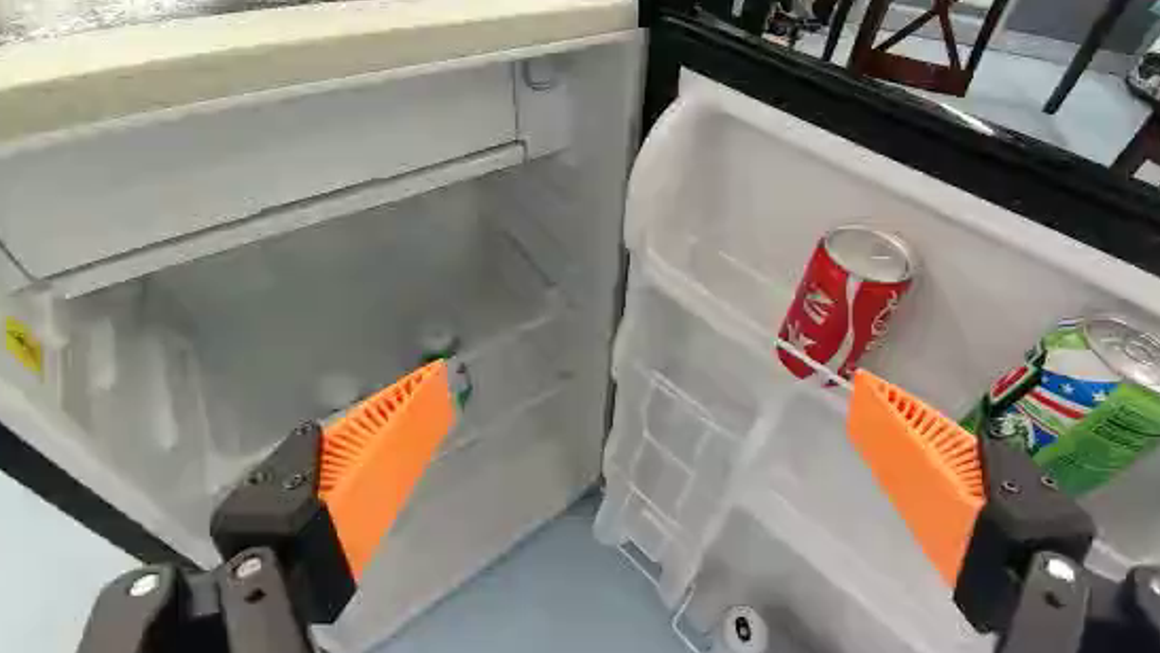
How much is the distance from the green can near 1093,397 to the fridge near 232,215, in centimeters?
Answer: 50.7 cm.
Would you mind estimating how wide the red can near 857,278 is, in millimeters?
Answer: 56 mm.
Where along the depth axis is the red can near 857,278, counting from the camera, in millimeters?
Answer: 282 mm.
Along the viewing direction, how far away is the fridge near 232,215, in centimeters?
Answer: 33.7 cm.
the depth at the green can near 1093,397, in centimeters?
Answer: 23.1 cm.
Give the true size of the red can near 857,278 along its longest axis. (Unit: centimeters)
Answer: 10.3 cm.
